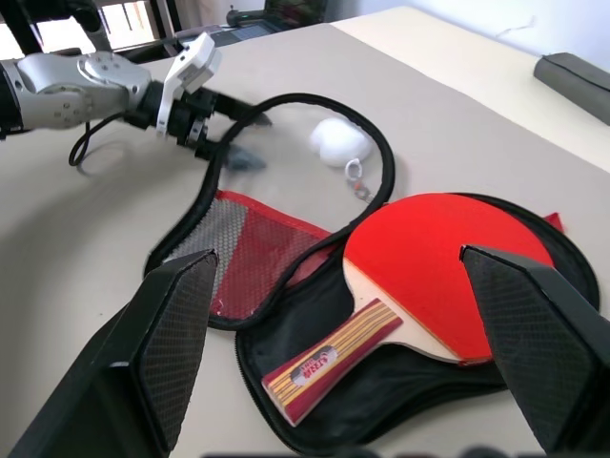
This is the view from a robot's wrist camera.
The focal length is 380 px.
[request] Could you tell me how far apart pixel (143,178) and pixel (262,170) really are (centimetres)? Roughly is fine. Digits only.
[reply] 13
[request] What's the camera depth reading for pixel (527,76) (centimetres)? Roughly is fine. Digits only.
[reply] 56
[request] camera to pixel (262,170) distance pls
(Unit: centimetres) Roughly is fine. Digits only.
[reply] 40
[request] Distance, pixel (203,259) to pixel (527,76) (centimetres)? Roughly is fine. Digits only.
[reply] 65
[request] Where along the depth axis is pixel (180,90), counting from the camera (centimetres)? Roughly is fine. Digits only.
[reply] 37
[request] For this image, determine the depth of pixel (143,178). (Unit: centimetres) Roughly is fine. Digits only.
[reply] 40
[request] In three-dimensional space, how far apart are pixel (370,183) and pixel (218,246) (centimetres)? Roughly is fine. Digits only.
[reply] 17
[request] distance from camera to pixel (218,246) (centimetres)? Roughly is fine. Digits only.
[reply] 33
